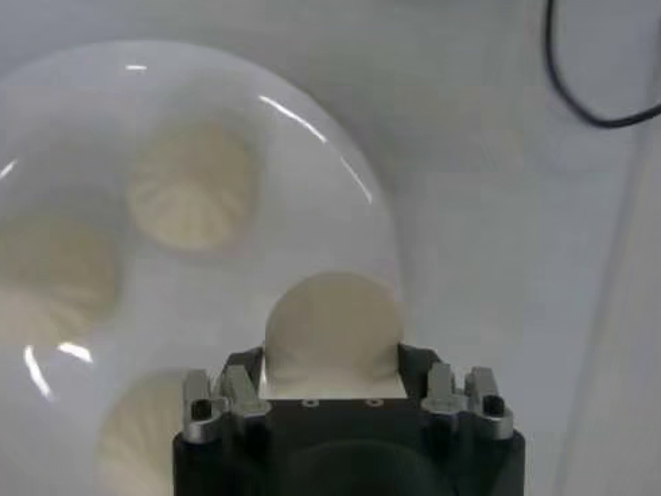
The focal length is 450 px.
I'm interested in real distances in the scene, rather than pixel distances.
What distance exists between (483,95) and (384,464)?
1.013 feet

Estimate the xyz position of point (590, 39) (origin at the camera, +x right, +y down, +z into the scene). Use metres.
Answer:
(0.217, -0.174, 0.381)

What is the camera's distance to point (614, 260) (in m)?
0.400

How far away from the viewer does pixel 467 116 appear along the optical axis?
0.351m

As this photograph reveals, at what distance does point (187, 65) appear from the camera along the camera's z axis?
0.270 m

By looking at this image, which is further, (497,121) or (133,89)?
(497,121)

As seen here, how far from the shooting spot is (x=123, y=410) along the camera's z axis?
11.11 inches

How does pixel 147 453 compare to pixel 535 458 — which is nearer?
pixel 147 453

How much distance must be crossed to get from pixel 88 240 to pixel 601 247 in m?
0.407

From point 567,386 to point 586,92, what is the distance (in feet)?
0.826

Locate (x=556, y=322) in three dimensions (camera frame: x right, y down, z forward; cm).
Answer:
(19.3, 6.4, 38.5)

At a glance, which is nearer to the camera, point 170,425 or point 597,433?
point 170,425

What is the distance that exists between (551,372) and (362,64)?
29.9cm

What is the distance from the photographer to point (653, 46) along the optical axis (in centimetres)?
40.0

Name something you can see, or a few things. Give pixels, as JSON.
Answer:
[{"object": "black cable", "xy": [610, 123]}]

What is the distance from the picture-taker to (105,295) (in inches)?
10.87

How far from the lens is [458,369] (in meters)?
0.360

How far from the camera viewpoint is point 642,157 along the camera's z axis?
15.88 inches
